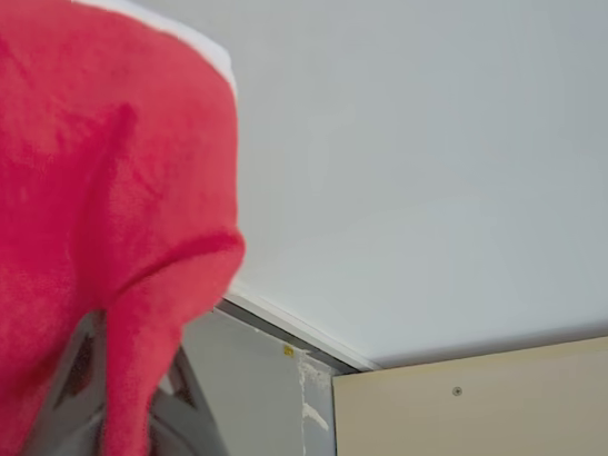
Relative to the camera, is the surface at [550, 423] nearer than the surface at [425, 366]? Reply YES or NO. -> YES
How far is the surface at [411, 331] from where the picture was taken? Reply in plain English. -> It's roughly 0.822 m from the lens.
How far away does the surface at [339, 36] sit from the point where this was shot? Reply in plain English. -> Roughly 0.418 m from the viewpoint.
